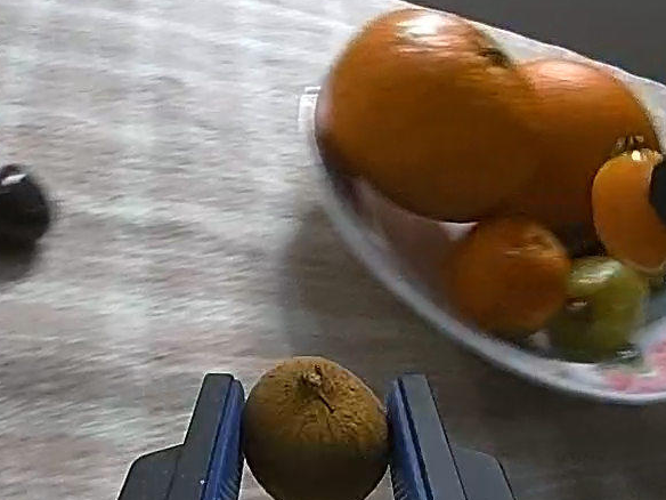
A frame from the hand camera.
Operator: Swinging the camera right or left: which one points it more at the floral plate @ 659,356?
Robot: right
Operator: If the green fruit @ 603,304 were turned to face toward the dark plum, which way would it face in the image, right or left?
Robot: left
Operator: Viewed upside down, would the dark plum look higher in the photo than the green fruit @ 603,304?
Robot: no
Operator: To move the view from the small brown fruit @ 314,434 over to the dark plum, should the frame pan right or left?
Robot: left
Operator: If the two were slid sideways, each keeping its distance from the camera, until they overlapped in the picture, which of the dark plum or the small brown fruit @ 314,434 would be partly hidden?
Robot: the dark plum
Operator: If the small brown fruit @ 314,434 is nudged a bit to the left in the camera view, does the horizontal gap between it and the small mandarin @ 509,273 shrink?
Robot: no
